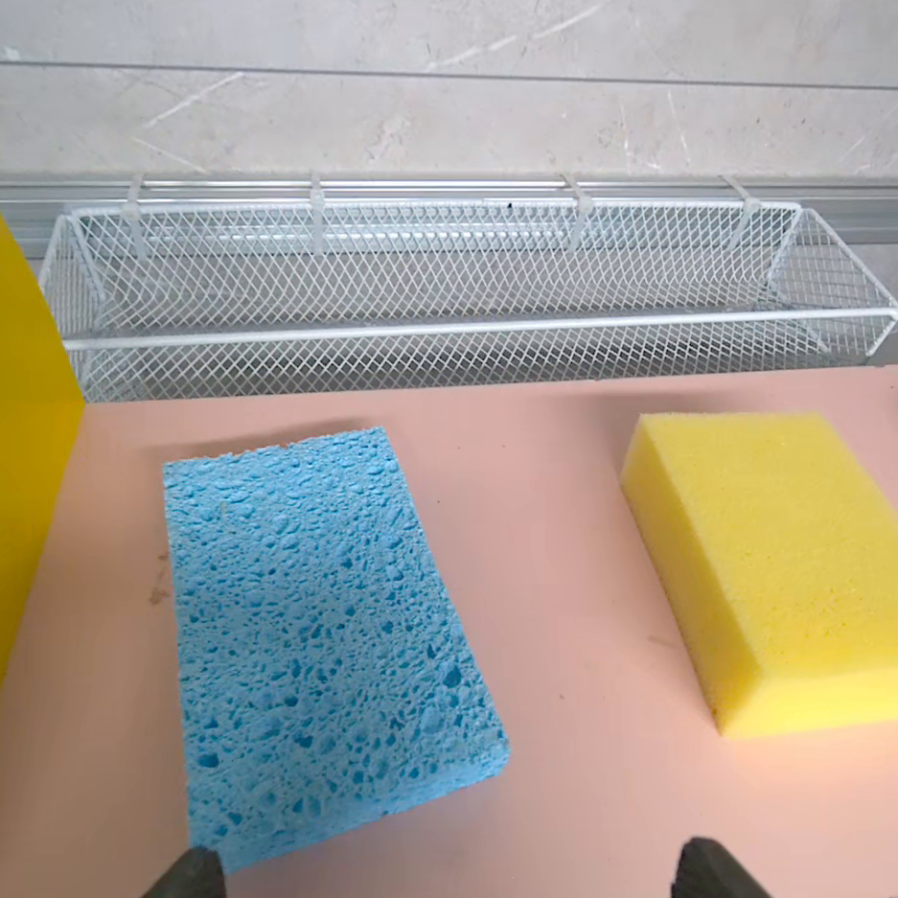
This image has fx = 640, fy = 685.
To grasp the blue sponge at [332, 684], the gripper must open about 2.8 inches.
